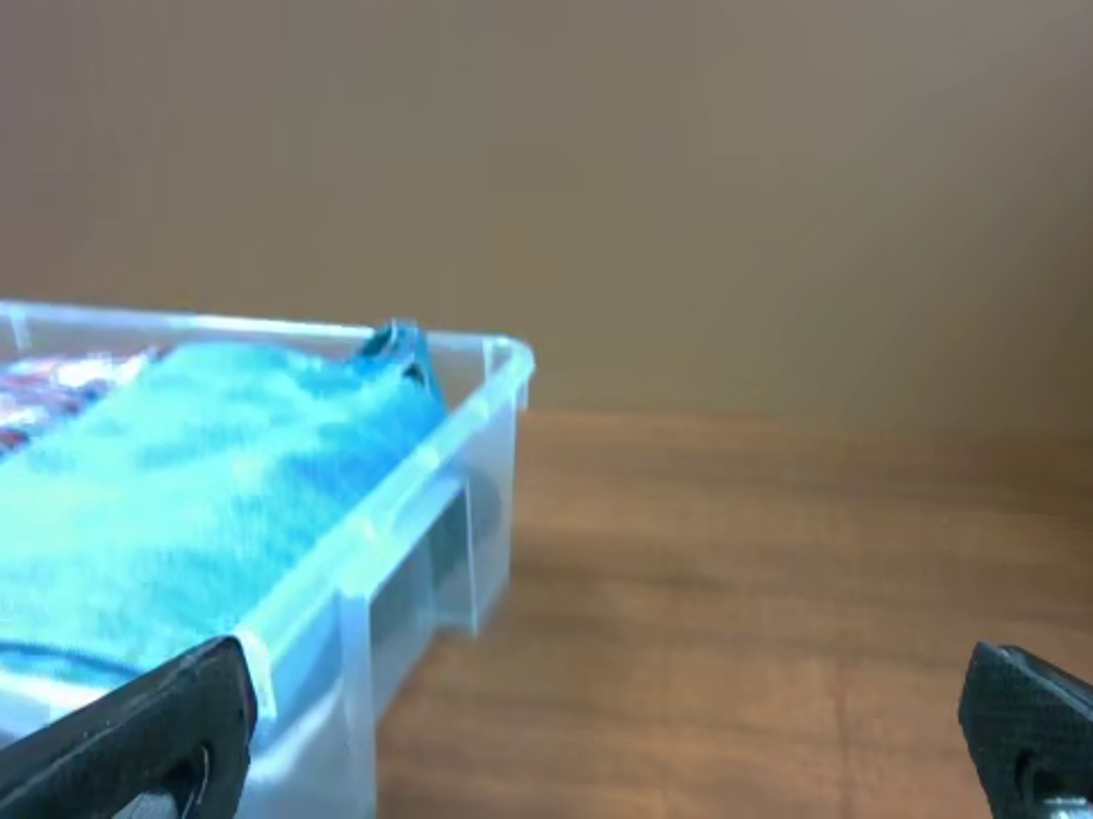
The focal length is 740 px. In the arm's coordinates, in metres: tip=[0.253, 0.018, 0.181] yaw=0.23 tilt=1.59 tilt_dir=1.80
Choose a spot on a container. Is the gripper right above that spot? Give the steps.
Container: at (326, 610)
Spot straight below the gripper: below the image
Gap right in the image ≈ -0.092 m
Gap up in the image ≈ 0.108 m
Image right, in the arm's axes = (cos(yaw), sin(yaw)) = (cos(0.23), sin(0.23)) = (0.974, 0.228)
Image up, in the arm's axes = (-sin(yaw), cos(yaw)) = (-0.228, 0.974)
Move = gap right · image right + gap up · image up = -0.092 · (0.974, 0.228) + 0.108 · (-0.228, 0.974) = (-0.114, 0.084) m
Target = tip + move = (0.253, 0.018) + (-0.114, 0.084) = (0.139, 0.102) m
Length of the move = √((-0.114)² + 0.084²) = 0.142 m
Lined up (within 0.02 m)? 0.142 ≥ 0.02, so no
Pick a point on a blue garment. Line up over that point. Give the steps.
Blue garment: at (110, 549)
Spot straight below the gripper: below the image
Gap right in the image ≈ -0.184 m
Gap up in the image ≈ 0.143 m
Image right, in the arm's axes = (cos(yaw), sin(yaw)) = (cos(0.23), sin(0.23)) = (0.974, 0.228)
Image up, in the arm's axes = (-sin(yaw), cos(yaw)) = (-0.228, 0.974)
Move = gap right · image right + gap up · image up = -0.184 · (0.974, 0.228) + 0.143 · (-0.228, 0.974) = (-0.212, 0.097) m
Target = tip + move = (0.253, 0.018) + (-0.212, 0.097) = (0.041, 0.115) m
Length of the move = √((-0.212)² + 0.097²) = 0.233 m
Lined up already (within 0.02 m)? 0.233 ≥ 0.02, so no
